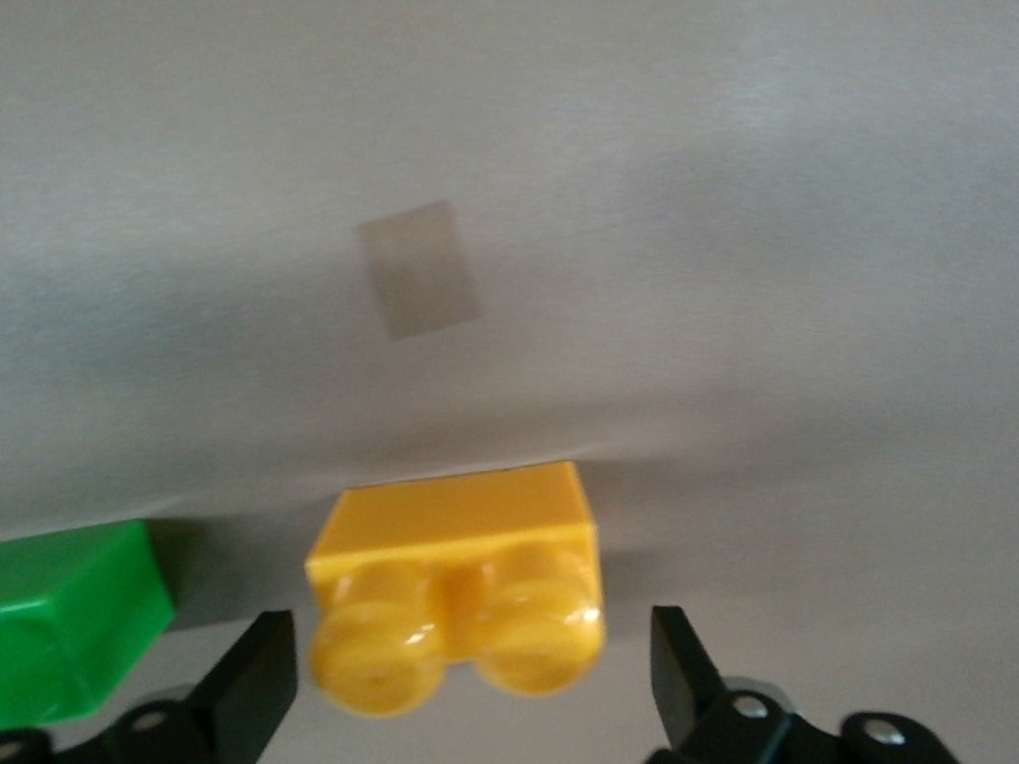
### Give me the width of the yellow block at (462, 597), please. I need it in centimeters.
6.1

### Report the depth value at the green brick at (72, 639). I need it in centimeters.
13.3

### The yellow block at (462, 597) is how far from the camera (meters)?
0.132

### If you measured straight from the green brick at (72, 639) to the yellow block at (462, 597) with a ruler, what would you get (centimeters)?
8.5

